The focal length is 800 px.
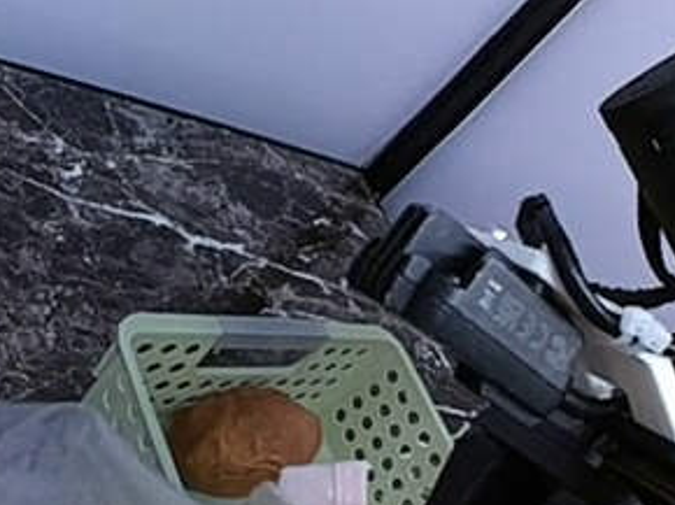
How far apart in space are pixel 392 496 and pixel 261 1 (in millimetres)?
411

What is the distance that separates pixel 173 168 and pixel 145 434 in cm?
31.9

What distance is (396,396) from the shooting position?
488mm

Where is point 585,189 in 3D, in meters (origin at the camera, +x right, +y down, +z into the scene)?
(0.242, -0.060, 0.752)

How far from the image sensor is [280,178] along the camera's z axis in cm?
71.6

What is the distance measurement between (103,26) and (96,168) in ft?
0.43

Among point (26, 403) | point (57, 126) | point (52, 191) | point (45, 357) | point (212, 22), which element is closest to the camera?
point (26, 403)

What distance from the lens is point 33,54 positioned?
0.59 metres

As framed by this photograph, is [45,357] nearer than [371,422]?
Yes

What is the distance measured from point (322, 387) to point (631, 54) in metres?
0.47

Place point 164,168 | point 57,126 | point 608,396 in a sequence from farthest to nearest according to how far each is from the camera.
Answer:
point 164,168 → point 57,126 → point 608,396

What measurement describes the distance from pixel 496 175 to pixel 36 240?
0.51 m

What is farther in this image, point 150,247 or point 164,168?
point 164,168

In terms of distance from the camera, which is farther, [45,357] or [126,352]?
[45,357]

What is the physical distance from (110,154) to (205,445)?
0.26 meters

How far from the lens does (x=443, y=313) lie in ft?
0.53

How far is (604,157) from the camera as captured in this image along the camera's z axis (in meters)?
0.75

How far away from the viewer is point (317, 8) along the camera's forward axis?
0.68m

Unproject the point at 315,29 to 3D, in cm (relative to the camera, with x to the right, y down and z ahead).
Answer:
(-1.8, -20.1, 70.2)

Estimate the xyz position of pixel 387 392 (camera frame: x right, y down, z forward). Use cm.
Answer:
(3.2, 8.6, 49.2)

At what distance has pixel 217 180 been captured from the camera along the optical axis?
25.37 inches

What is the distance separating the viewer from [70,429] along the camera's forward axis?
349 millimetres

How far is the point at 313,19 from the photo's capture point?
69.1 cm
